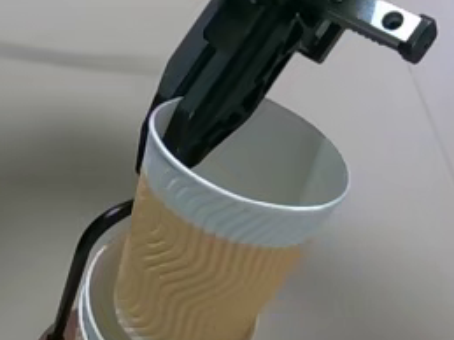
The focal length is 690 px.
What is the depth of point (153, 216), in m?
0.229
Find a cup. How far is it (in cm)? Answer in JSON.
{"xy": [219, 228], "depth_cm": 21.5}
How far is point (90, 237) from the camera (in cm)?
26.7
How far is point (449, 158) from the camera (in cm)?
51.2
